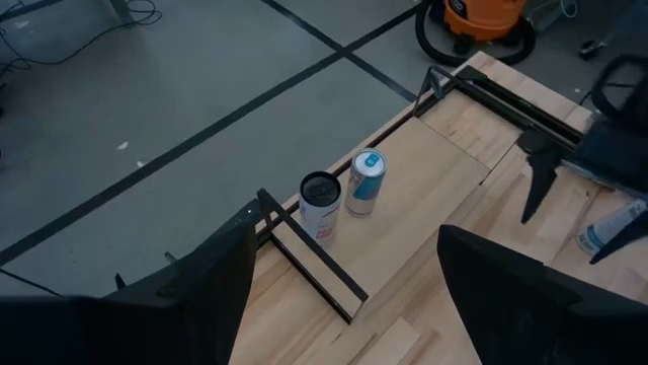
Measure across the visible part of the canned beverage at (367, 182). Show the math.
Actual size: about 4.9 cm
Endpoints: (349, 177), (380, 187)
Apparent size = sqrt((380 - 349)^2 + (187 - 177)^2) = 33 px
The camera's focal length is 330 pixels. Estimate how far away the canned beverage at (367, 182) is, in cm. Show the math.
Depth = focal length * actual size / apparent size = 330 * 4.9 / 33 = 49.0 cm
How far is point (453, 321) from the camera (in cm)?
54.3
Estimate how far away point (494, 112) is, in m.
0.810
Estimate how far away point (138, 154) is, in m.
1.707
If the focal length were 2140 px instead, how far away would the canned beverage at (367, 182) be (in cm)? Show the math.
Depth = focal length * actual size / apparent size = 2140 * 4.9 / 33 = 317.8 cm
